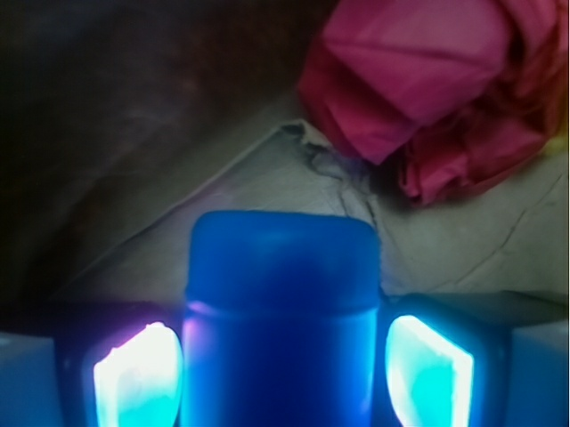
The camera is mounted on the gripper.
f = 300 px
How far from the camera would you say pixel <125, 159> is?
(1) 0.8 centimetres (2) 7.2 centimetres (3) 1.7 centimetres (4) 3.5 centimetres
2

How far is it from pixel <82, 226> over to pixel <77, 268> in centimetres?
1.1 centimetres

Pixel <226, 123> — depth?
(1) 7.5 centimetres (2) 15.5 centimetres
1

What's the range from the camera to pixel <215, 75>?
(1) 10.0 centimetres (2) 7.2 centimetres (3) 14.1 centimetres
2

the depth at pixel <82, 226>?
(1) 3.7 centimetres (2) 7.3 centimetres
2

Determine whether pixel <77, 268> is positioned at a distance of less than 5 centimetres from the camera.
(1) Yes (2) No
2

